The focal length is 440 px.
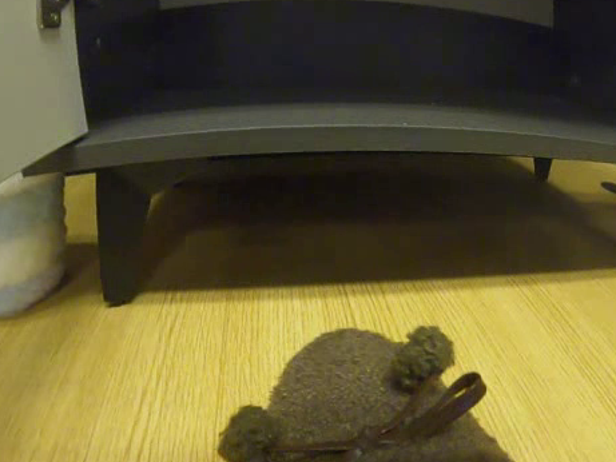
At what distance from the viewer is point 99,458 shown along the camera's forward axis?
176 millimetres

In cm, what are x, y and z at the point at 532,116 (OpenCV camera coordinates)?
(17.2, -10.4, 28.7)

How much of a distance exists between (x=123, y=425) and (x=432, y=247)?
29.7 cm

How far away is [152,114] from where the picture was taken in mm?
290

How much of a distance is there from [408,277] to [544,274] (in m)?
0.126

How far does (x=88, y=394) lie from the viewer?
219 mm

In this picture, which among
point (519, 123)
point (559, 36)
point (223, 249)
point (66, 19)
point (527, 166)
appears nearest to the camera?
point (66, 19)

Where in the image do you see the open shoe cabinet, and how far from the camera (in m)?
(372, 135), 0.229 m

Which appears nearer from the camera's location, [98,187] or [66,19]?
[66,19]

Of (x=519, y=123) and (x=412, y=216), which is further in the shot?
(x=412, y=216)

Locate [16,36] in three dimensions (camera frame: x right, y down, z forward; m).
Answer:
(-0.139, -0.115, 0.153)

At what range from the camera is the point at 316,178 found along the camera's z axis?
533 millimetres

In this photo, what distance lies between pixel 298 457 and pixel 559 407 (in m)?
0.183

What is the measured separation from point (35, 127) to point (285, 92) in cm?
22.0

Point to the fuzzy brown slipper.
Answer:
(372, 430)

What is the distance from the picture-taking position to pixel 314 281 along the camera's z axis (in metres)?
0.332

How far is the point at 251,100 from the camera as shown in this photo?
0.317 m

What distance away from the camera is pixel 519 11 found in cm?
46.7

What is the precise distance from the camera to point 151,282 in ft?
1.092
